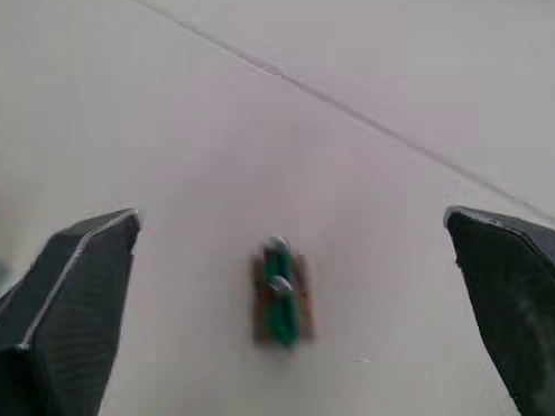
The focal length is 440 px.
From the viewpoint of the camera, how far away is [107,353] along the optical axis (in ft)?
0.259

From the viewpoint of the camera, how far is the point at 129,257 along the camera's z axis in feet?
0.318

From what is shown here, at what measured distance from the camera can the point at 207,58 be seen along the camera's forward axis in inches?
11.15

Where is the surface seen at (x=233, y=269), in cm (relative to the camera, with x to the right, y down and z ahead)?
(-2.1, 2.8, 20.6)

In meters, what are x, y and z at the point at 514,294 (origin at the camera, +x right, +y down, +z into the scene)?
(0.040, 0.015, 0.077)

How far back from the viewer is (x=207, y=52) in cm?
28.6

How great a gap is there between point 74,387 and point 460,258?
78 mm

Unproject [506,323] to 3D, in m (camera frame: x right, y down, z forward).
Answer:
(0.040, 0.020, 0.079)

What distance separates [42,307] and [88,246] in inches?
0.59

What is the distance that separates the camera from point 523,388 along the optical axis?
75 millimetres

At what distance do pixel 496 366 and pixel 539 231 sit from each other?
0.026m

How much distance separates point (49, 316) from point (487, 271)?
2.96 inches

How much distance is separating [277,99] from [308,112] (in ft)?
0.070

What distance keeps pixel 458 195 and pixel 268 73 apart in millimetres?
134

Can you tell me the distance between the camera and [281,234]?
217 millimetres

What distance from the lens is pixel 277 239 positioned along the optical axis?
0.210 metres

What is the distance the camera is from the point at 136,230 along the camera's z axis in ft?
0.338

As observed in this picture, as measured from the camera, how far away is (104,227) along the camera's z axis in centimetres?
8.1
